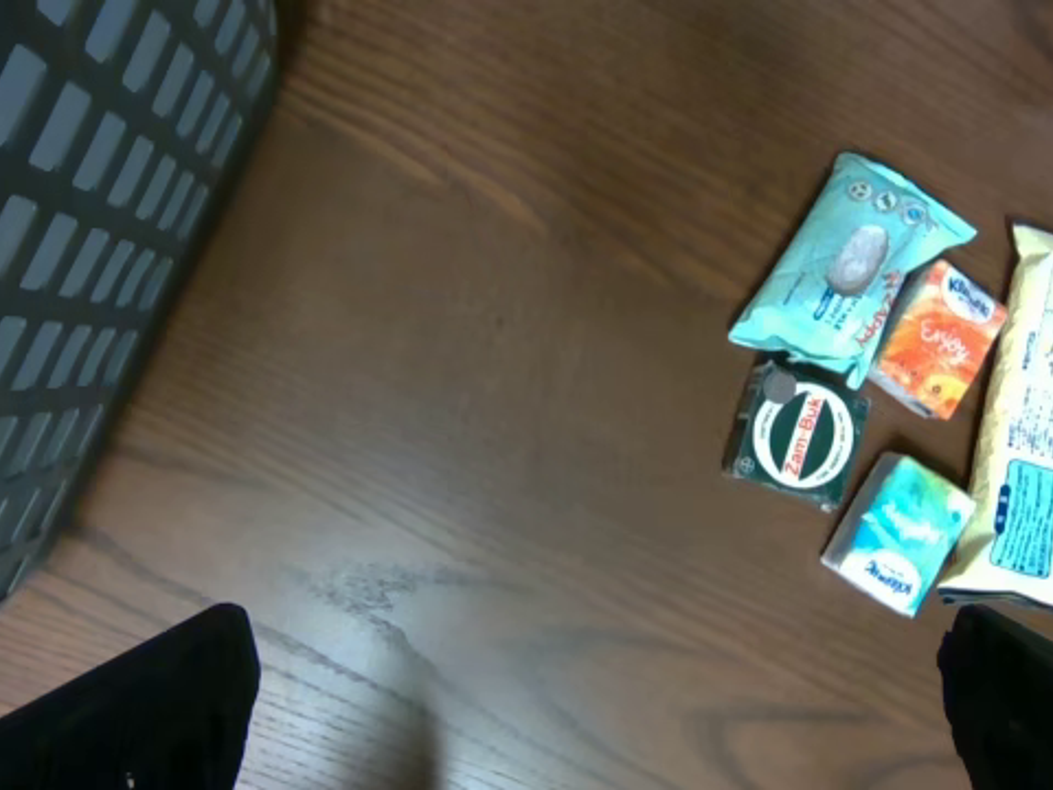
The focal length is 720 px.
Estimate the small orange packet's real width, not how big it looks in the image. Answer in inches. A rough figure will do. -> 2 in
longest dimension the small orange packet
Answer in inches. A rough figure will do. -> 3 in
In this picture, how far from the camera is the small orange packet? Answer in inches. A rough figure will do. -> 15 in
